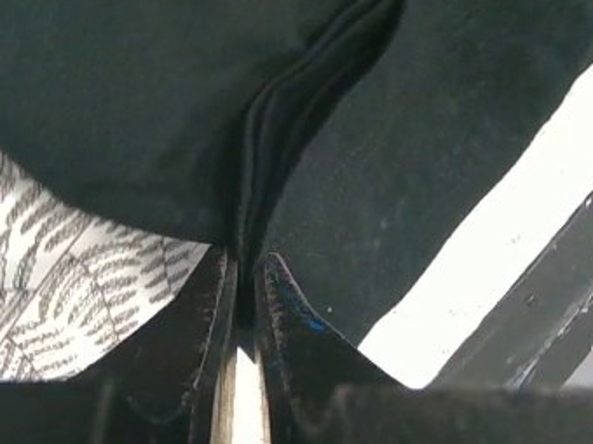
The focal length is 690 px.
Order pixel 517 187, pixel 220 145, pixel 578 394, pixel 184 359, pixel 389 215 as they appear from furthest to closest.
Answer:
1. pixel 517 187
2. pixel 389 215
3. pixel 220 145
4. pixel 184 359
5. pixel 578 394

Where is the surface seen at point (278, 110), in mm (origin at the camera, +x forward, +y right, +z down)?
(165, -5, -27)

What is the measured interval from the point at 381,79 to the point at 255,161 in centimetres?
3.9

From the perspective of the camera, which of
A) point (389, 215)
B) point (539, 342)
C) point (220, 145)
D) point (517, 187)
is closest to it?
point (220, 145)

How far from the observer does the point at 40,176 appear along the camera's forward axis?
0.463ft

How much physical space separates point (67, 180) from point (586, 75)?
0.675ft

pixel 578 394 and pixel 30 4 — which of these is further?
pixel 30 4

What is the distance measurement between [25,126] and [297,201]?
7.1cm

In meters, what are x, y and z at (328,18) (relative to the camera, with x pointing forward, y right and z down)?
(0.165, 0.008, -0.050)

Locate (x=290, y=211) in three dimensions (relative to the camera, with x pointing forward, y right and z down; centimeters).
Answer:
(17.5, -0.2, -0.3)

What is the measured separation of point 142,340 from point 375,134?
4.22 inches

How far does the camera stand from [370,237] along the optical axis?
198mm

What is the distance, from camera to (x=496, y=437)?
0.033 m

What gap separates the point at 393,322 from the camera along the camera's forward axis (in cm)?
25.8

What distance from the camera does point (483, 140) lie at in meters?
0.208

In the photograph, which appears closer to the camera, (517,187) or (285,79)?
(285,79)

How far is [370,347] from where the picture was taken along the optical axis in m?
0.257

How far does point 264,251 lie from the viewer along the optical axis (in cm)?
17.3

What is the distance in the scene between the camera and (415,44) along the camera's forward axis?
17.7 cm

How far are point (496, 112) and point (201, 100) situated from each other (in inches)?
3.73

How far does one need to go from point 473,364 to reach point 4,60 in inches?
10.01

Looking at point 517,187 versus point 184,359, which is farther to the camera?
point 517,187

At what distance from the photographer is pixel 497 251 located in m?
0.283
